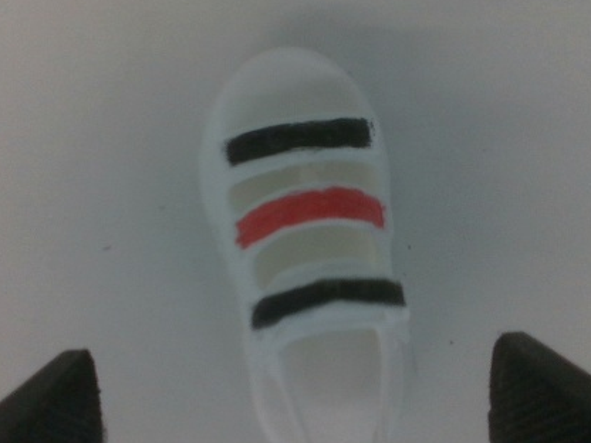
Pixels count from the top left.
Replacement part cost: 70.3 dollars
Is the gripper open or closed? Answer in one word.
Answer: Open
Report the depth value at the shoe at pixel (308,294).
Answer: 16.6 cm.
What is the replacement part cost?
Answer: The replacement part cost is 70.3 dollars.
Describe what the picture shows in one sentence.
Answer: A white toy-like shoe with two black stripes and one red stripe lies on a pale surface, with dark gripper fingertips at the lower left and lower right.
which one is more distant the surface at (237,226) or the surface at (284,423)
Answer: The surface at (284,423).
